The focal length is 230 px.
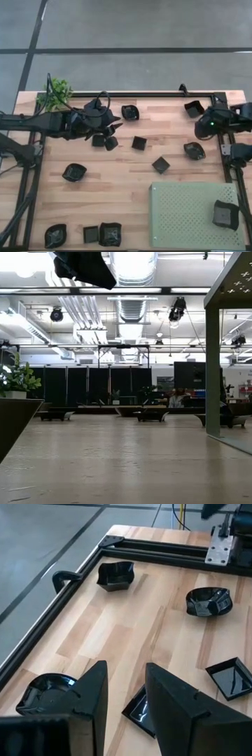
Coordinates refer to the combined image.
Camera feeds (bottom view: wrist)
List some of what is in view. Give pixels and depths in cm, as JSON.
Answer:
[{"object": "square plate", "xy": [139, 710], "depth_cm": 35.9}]

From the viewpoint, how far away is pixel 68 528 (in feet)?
8.590

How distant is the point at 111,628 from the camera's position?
1.587 ft

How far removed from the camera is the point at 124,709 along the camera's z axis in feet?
1.181

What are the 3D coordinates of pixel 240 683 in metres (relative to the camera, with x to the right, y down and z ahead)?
(0.185, 0.087, 0.380)

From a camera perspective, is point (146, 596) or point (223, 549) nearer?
point (146, 596)

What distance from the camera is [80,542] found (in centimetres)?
238.2

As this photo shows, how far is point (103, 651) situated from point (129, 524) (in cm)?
241.4

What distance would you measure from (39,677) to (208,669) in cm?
29.3

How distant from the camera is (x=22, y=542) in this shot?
2.525m

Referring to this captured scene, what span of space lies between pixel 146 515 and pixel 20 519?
1661mm

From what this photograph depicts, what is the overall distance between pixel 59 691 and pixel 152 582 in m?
0.345

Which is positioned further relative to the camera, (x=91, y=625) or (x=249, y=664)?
(x=91, y=625)

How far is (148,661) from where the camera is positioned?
16.80 inches

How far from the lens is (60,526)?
8.745 feet

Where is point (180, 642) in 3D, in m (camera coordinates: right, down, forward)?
(0.104, 0.024, 0.449)

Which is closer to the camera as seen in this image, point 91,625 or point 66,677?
point 66,677

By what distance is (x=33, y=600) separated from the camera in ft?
6.075
